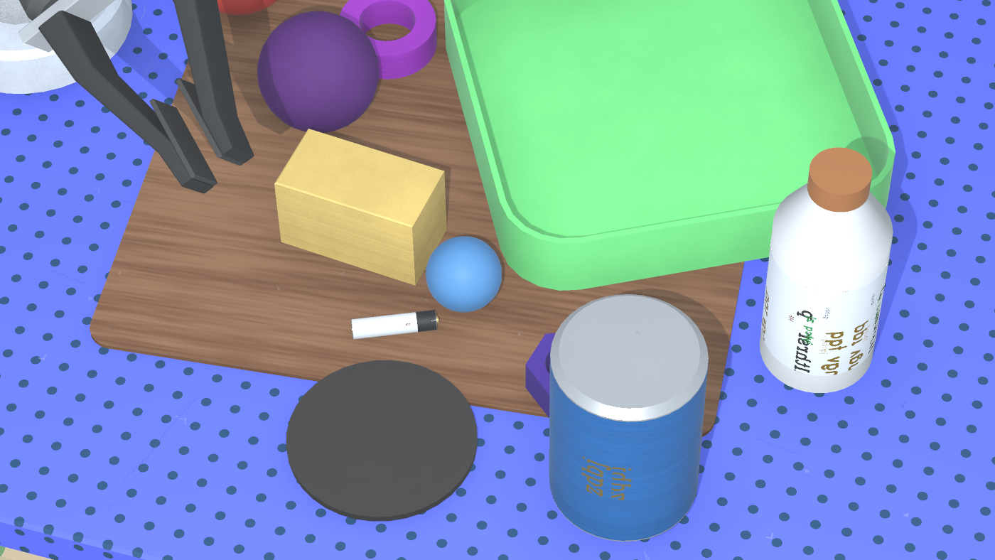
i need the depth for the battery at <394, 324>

The battery at <394, 324> lies at roughly 1.37 meters from the camera.

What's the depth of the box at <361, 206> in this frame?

The photo places the box at <361, 206> at a depth of 1.37 meters.

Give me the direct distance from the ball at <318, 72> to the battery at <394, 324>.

Measured in 3D, the distance from the ball at <318, 72> to the battery at <394, 324> is 0.15 meters.

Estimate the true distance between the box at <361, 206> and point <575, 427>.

The box at <361, 206> and point <575, 427> are 0.20 meters apart.

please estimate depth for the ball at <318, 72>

The camera sees the ball at <318, 72> at a depth of 1.42 meters.

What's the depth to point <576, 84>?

In this image, the depth of point <576, 84> is roughly 1.48 meters.

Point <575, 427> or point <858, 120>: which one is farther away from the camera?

Comparing point <575, 427> with point <858, 120>, the object at greater depth is point <858, 120>.

